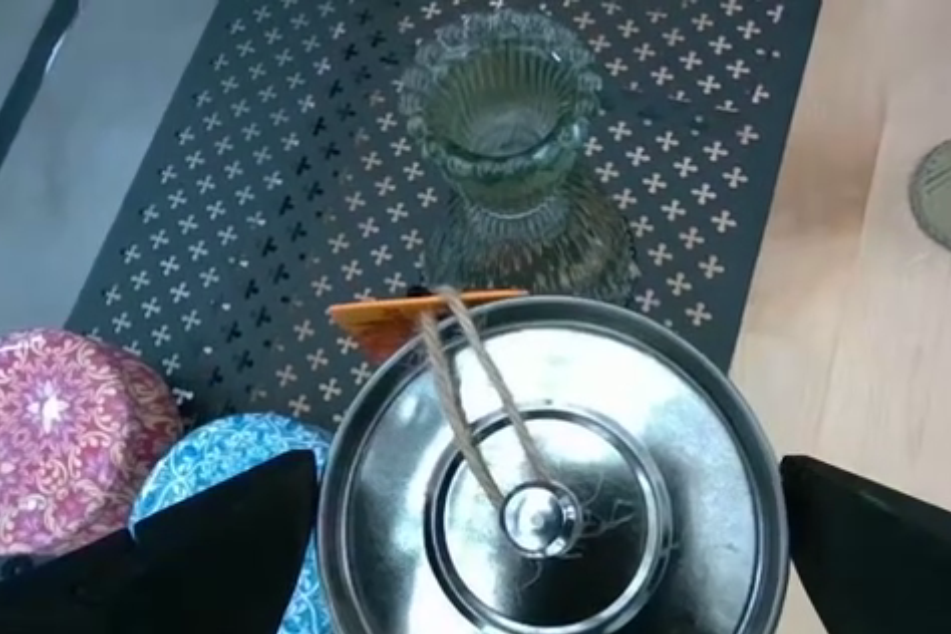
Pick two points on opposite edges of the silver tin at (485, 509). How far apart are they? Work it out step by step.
Actual size ≈ 6.9 cm
Edge pixels: (322, 509), (781, 509)
Size in pixels = 781 − 322 = 459 px
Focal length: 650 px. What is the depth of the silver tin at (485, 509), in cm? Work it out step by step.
Distance from the camera = focal length × actual size / size in pixels = 650 × 6.9 / 459 = 9.8 cm
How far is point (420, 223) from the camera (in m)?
0.222
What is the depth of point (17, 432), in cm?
17.5
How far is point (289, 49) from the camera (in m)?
0.245
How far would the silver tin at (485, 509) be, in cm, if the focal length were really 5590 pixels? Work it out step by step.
Distance from the camera = focal length × actual size / size in pixels = 5590 × 6.9 / 459 = 84.0 cm
